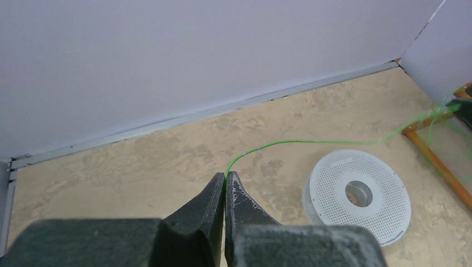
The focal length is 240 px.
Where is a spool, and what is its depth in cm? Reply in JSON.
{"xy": [354, 191], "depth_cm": 51.1}
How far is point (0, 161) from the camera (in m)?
0.574
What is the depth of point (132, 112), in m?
0.597
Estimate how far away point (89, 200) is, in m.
0.524
